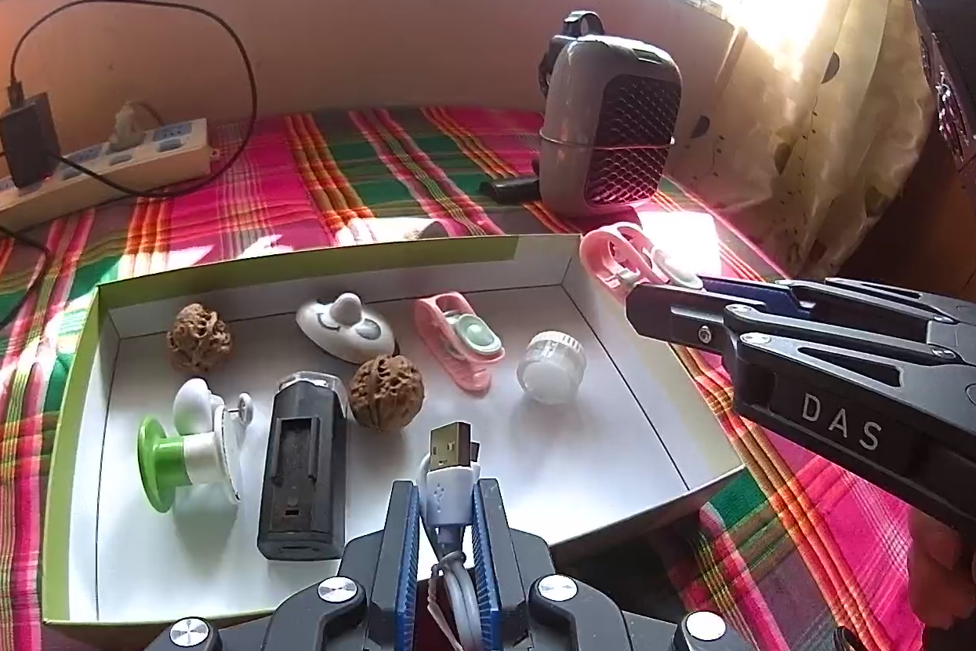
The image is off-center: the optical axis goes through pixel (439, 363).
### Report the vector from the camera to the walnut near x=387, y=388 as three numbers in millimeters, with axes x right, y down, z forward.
-19, 6, 173

